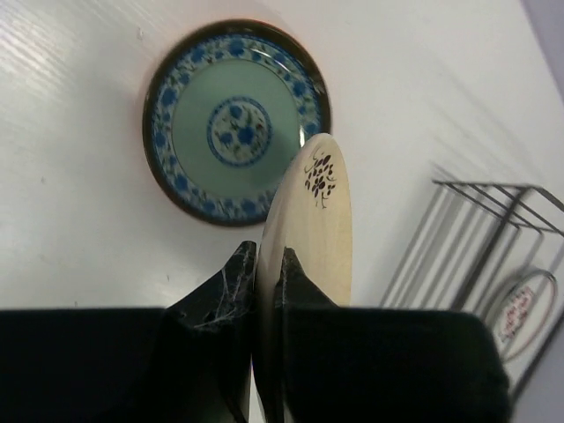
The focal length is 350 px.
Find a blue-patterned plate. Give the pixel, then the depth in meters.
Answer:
(236, 132), 0.262 meters

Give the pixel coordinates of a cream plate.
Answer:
(308, 229)

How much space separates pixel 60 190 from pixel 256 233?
15.5cm

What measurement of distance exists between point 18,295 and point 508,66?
0.529 metres

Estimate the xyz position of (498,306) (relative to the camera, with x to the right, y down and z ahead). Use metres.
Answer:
(0.351, 0.148, 0.556)

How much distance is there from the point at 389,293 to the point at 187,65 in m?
0.343

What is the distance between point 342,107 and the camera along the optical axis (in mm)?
313

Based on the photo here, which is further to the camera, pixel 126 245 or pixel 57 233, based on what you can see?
pixel 126 245

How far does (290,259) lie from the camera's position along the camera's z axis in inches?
4.84

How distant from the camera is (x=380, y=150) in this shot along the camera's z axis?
1.146 ft

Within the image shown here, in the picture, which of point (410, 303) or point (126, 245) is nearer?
point (126, 245)

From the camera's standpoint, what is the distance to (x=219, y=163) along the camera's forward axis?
0.262m

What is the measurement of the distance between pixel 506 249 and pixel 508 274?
0.191ft

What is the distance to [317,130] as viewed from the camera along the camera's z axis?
0.951 feet

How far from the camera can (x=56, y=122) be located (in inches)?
8.64

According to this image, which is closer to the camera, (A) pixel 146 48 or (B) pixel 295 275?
(B) pixel 295 275

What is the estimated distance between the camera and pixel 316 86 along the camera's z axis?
0.900 feet

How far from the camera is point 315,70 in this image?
27.0 cm

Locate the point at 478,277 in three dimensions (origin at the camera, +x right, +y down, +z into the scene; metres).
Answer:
(0.297, 0.094, 0.519)
